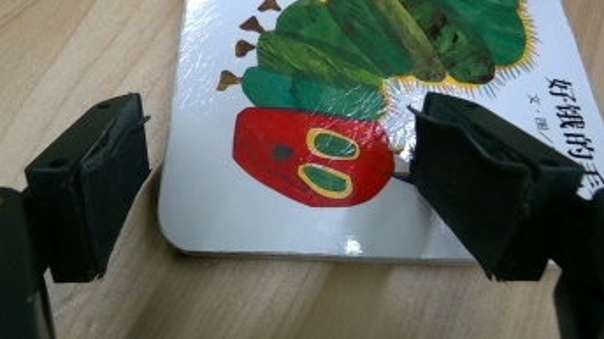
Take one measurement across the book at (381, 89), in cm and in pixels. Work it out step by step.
Actual size ≈ 12.5 cm
Edge pixels: (176, 89), (590, 89)
Size in the image = 590 - 176 = 414 px
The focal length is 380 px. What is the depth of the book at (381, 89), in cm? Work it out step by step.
Depth = focal length × actual size / size in the image = 380 × 12.5 / 414 = 11.5 cm
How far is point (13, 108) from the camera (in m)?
0.11
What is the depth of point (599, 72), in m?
0.14
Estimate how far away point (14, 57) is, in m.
0.12
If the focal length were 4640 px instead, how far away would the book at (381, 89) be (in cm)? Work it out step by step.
Depth = focal length × actual size / size in the image = 4640 × 12.5 / 414 = 140.1 cm
